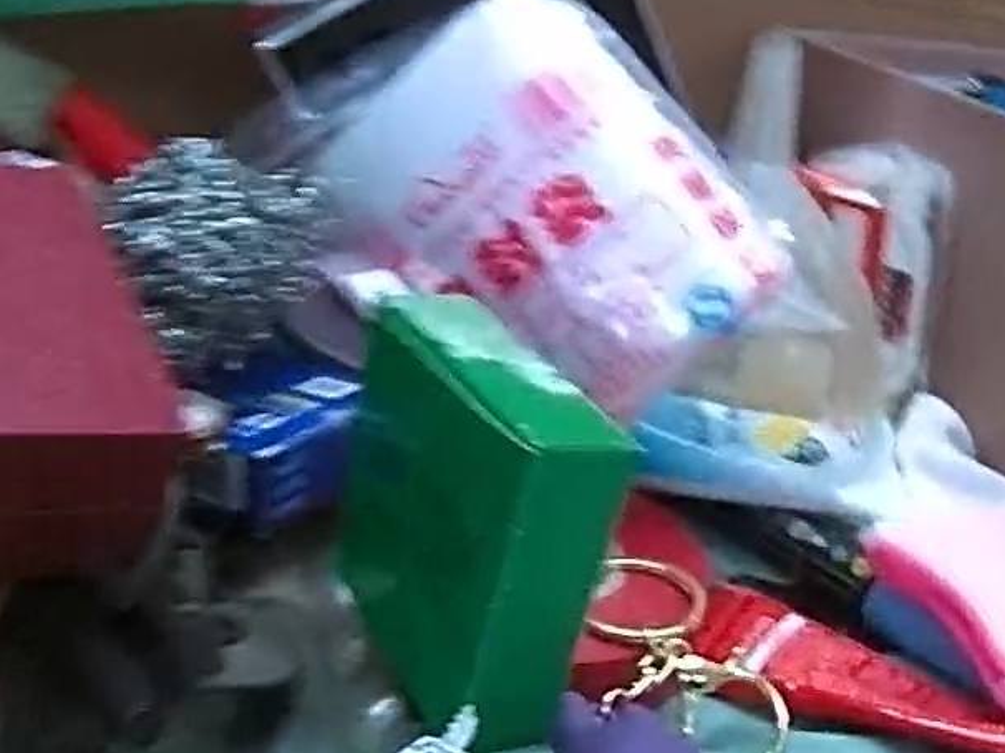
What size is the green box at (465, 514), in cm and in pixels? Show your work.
True span ≈ 6.6 cm
Endpoints: (407, 695), (521, 343)
Span in pixels = √((521 − 407)² + (695 − 343)²) = 370 px
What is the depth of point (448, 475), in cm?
20.5
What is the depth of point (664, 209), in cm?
26.2
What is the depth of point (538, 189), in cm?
26.5
